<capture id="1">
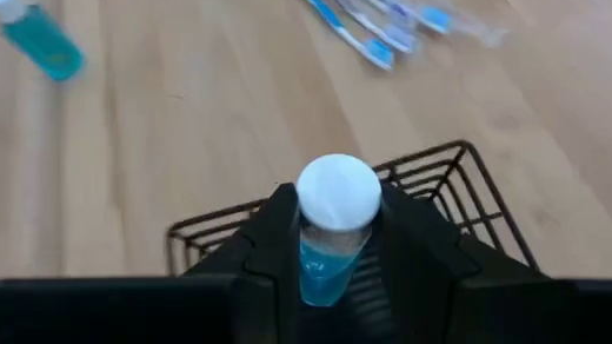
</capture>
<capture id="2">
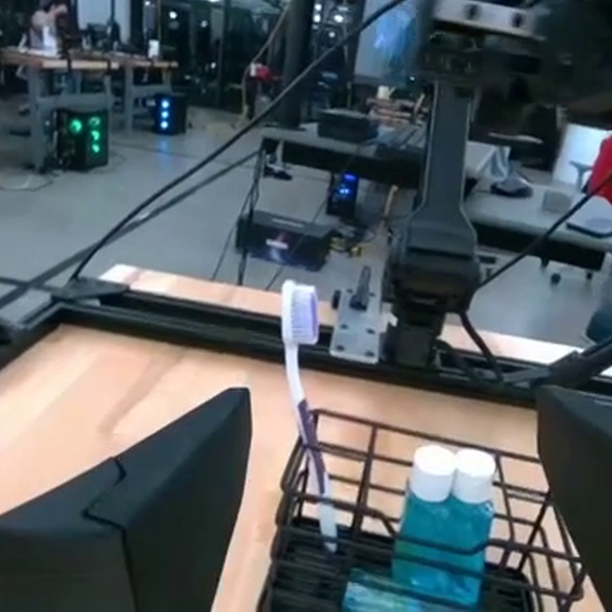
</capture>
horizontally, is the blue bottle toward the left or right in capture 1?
Left.
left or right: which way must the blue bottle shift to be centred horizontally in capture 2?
Left.
